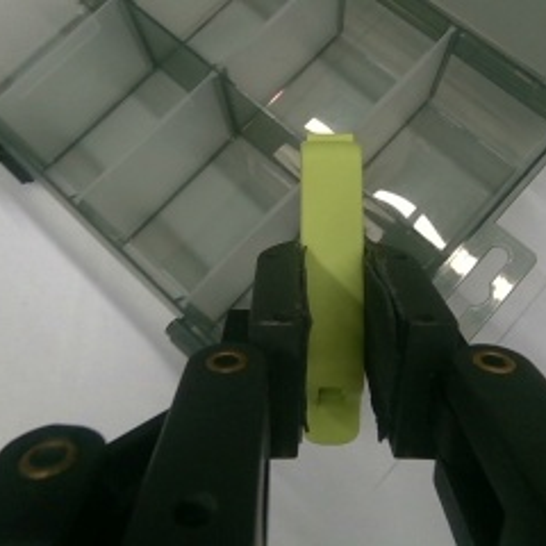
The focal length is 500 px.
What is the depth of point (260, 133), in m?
0.179
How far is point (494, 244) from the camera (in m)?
0.149
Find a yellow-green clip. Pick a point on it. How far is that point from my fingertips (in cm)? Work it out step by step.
Where the fingertips would meet: pixel (331, 301), depth: about 11.2 cm
Yellow-green clip: pixel (331, 283), depth: about 8.9 cm
Ahead = object depth - fingertip depth = 8.9 - 11.2 = -2.3 cm
Right of the fingertips: about -0.2 cm
Down from the fingertips: about -0.5 cm
Total distance = sqrt(ahead^2 + right^2 + down^2) = sqrt((-2.3)^2 + (-0.2)^2 + (-0.5)^2) = 2.4 cm
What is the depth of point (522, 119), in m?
0.196
